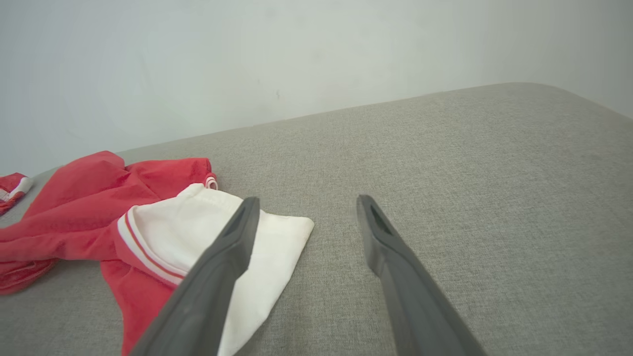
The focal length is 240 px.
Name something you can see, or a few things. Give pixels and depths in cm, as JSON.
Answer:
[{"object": "garment", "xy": [163, 232], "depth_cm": 17.8}]

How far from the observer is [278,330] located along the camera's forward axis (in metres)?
0.152

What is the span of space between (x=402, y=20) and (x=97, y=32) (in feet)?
2.118

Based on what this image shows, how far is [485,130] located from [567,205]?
0.404 feet

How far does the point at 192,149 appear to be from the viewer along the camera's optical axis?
0.376 metres

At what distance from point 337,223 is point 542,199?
6.42 inches

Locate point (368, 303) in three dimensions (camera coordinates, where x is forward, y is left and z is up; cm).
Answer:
(15.4, -3.2, -6.8)

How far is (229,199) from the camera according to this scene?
0.669ft

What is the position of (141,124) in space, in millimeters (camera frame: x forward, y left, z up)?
(625, 462, 190)

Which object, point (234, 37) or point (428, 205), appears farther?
point (234, 37)

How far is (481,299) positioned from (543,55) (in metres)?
0.625

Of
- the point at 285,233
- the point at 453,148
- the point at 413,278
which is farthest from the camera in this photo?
the point at 453,148

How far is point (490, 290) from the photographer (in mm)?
147

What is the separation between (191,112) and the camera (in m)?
0.604

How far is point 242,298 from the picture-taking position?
0.159 metres

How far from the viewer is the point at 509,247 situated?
16.3cm

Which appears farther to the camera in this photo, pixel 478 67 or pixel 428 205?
pixel 478 67

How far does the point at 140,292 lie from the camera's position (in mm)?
162
